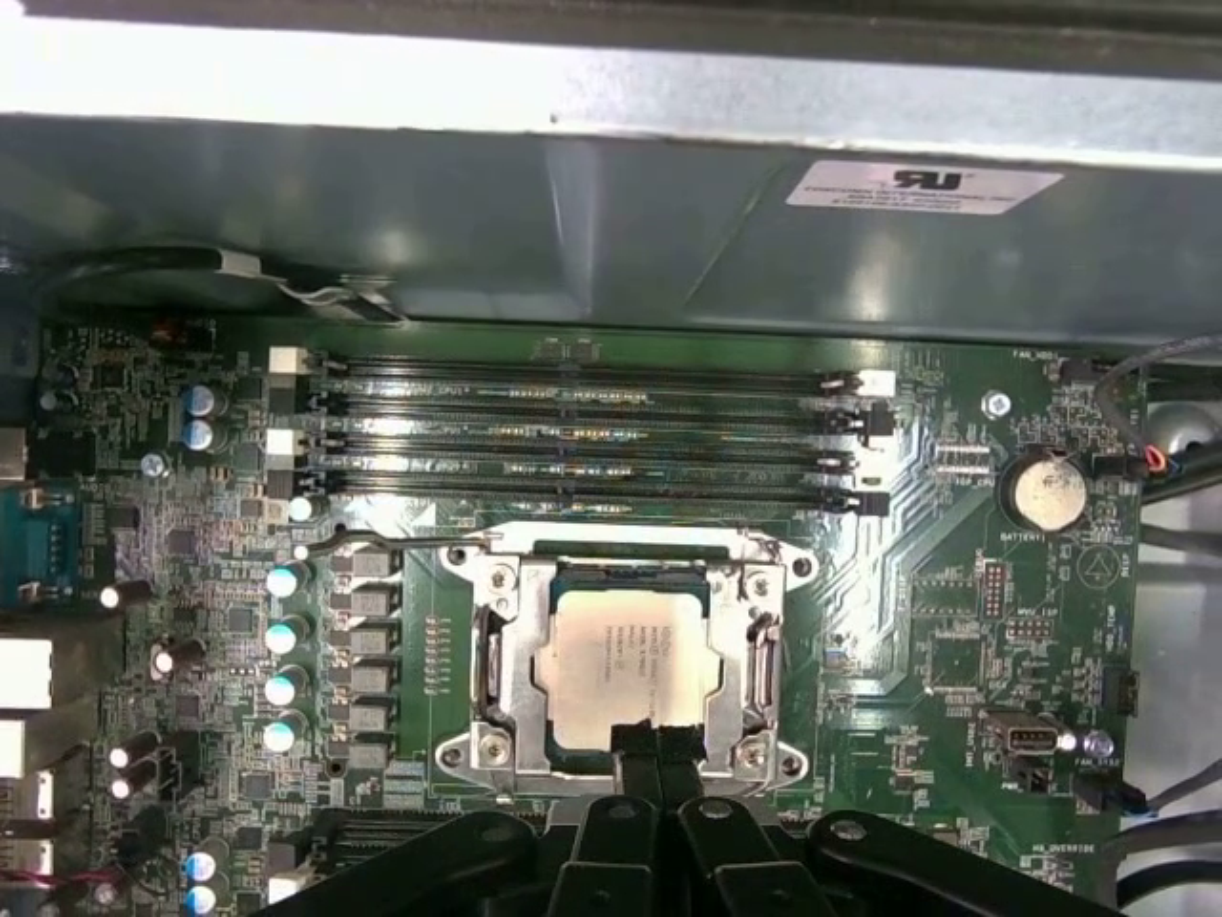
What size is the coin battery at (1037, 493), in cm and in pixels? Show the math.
True size ≈ 2.3 cm
Endpoints: (1001, 493), (1087, 493)
Apparent size = 1087 − 1001 = 86 px
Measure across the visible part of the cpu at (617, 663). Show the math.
True size ≈ 4.7 cm
Endpoints: (538, 685), (706, 639)
Apparent size = √((706 − 538)² + (685 − 639)²) = 174 px
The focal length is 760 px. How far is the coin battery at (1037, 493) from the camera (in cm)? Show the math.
Distance = focal length × true size ÷ apparent size = 760 × 2.3 ÷ 86 = 20.3 cm
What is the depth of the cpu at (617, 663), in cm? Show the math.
Distance = focal length × true size ÷ apparent size = 760 × 4.7 ÷ 174 = 20.5 cm
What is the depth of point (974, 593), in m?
0.214
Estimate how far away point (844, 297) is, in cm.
16.8
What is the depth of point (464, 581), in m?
0.209
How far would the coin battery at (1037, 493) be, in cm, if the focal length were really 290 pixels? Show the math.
Distance = focal length × true size ÷ apparent size = 290 × 2.3 ÷ 86 = 7.8 cm
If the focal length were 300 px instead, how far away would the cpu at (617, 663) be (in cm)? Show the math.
Distance = focal length × true size ÷ apparent size = 300 × 4.7 ÷ 174 = 8.1 cm
